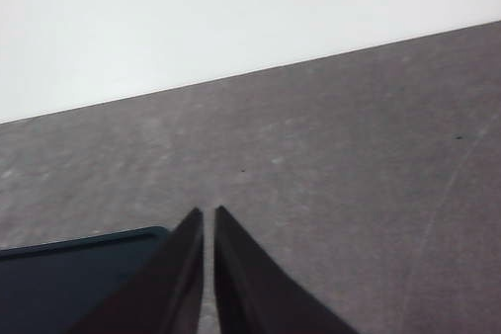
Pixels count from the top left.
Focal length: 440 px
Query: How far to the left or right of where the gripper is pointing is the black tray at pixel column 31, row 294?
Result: left 166mm
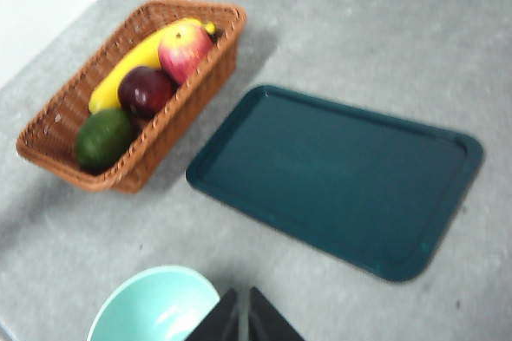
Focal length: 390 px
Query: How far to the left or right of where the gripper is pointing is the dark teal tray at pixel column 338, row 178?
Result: right 96mm
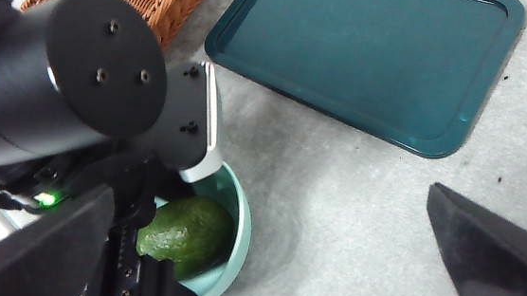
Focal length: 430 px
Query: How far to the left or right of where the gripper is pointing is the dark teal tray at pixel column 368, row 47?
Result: right 89mm
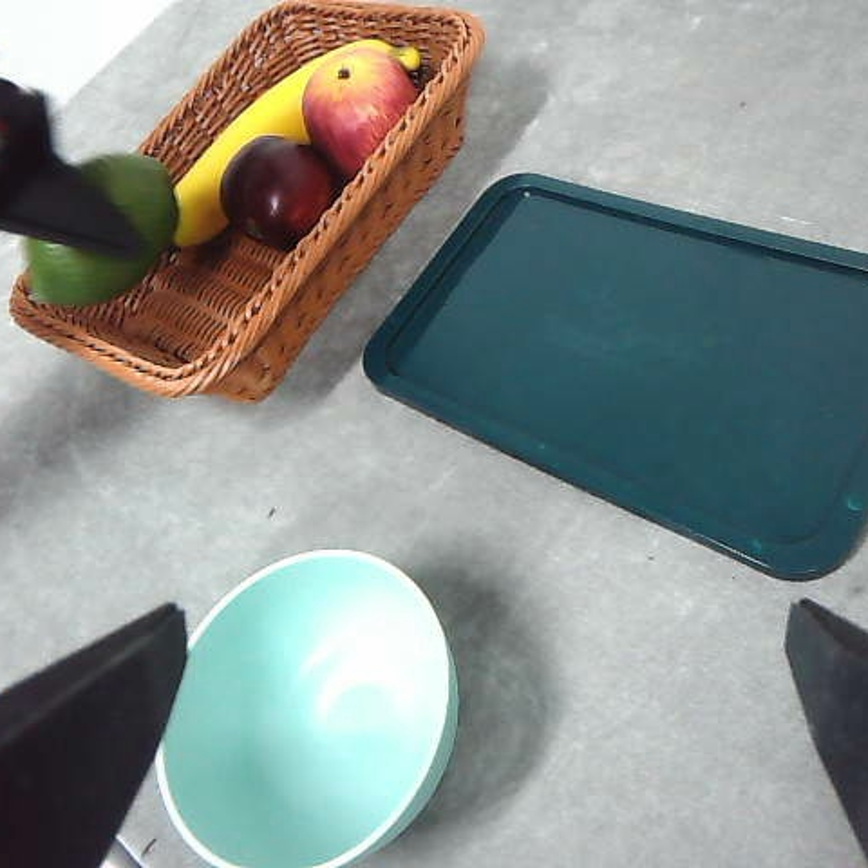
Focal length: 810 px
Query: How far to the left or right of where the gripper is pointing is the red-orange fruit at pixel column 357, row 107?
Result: left 75mm
